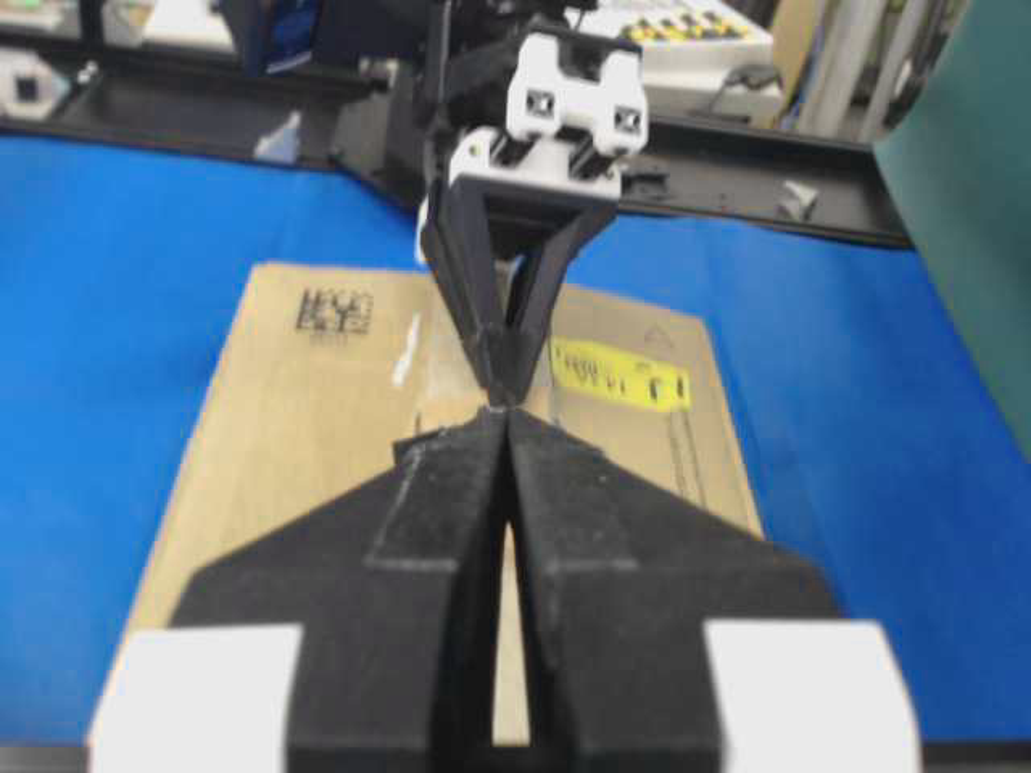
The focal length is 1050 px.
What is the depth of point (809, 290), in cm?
73.8
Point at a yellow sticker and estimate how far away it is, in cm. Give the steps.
Position in the image: (592, 369)
Edge pixels: (551, 359), (690, 394)
Size in the image = √((690 − 551)² + (394 − 359)²) = 143 px
Physical size ≈ 6.0 cm
Depth = focal length × physical size ÷ size in the image = 1050 × 6.0 ÷ 143 = 44.1 cm
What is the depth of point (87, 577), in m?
0.454
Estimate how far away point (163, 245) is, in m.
0.673
